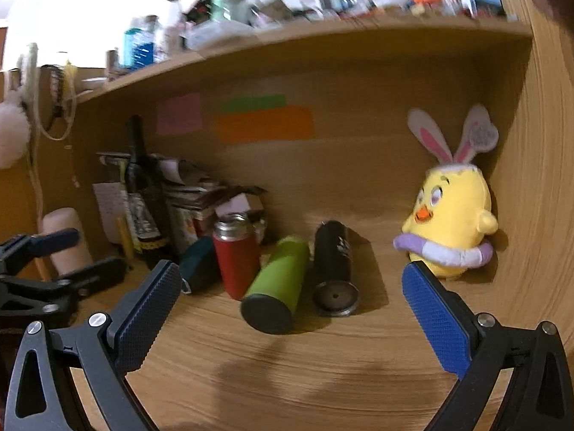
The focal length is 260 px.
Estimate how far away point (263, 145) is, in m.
0.53
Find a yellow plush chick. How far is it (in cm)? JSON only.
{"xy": [452, 223], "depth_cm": 31.2}
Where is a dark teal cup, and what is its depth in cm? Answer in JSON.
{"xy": [196, 264], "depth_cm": 38.5}
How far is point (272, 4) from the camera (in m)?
0.23
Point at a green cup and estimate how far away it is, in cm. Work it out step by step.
Pixel: (276, 286)
Edge pixels: (255, 278), (302, 290)
Apparent size = sqrt((302 - 255)^2 + (290 - 278)^2) = 49 px
Actual size ≈ 6.4 cm
Depth = focal length * actual size / apparent size = 260 * 6.4 / 49 = 34.0 cm
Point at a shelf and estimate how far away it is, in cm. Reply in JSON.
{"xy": [295, 47], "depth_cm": 28.9}
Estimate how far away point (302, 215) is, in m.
0.55
